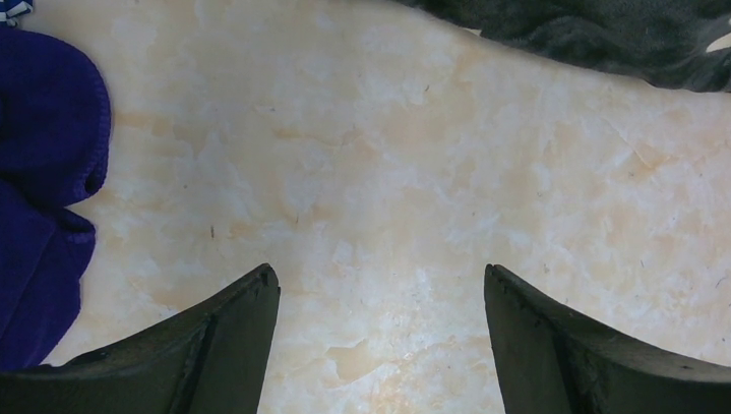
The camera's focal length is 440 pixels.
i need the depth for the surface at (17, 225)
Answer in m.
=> 0.232 metres.
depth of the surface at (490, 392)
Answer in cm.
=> 34.5 centimetres.
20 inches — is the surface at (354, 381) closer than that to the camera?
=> Yes.
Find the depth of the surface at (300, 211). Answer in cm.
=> 30.7 centimetres.
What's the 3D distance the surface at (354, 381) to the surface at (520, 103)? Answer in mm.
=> 253 millimetres.
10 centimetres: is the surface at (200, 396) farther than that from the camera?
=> No.
